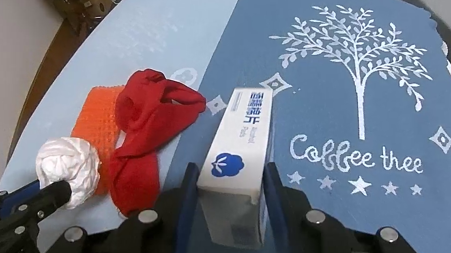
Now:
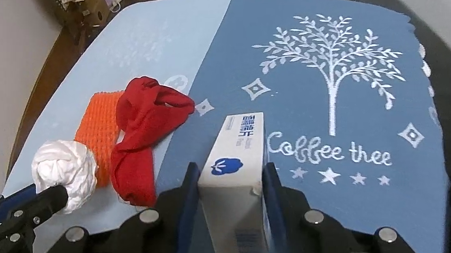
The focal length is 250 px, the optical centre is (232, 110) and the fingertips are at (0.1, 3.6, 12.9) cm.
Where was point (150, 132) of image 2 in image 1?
[154, 133]
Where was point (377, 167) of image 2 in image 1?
[409, 175]
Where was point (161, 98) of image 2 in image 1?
[168, 95]
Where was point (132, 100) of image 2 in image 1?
[133, 97]
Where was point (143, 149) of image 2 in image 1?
[146, 154]
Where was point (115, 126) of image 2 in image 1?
[114, 126]
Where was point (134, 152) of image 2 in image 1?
[136, 157]
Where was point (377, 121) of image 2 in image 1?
[407, 123]
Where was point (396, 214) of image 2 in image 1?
[426, 227]
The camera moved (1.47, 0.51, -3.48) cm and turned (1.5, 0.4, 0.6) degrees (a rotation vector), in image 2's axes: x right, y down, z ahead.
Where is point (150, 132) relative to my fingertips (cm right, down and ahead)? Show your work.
Match in image 1: (154, 133)
Lens distortion: small
With the camera's turn undone = (154, 133) rotated by (-1.5, -0.4, -0.6) degrees = (152, 141)
Parallax in y = 141 - 132 = 9 px, too small to triangulate
Depth by eye ≈ 22.9 cm
Right of the camera ≈ -7.8 cm
Down from the camera ≈ 2.1 cm
From the fingertips = (right, down, depth) - fingertips = (-7.8, 2.1, 22.9) - (0.1, 3.6, 12.9) = (-7.9, -1.5, 10.0) cm
Would closing now pinch that exact spot? no
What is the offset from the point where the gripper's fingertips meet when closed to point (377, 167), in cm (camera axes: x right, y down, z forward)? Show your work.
Match in image 1: (409, 175)
Lens distortion: too large to triangulate
Depth by eye ≈ 20.9 cm
Right of the camera ≈ 14.2 cm
Down from the camera ≈ 5.6 cm
From the fingertips = (right, down, depth) - fingertips = (14.2, 5.6, 20.9) - (0.1, 3.6, 12.9) = (14.1, 2.0, 8.0) cm
Would closing now pinch that exact spot? no
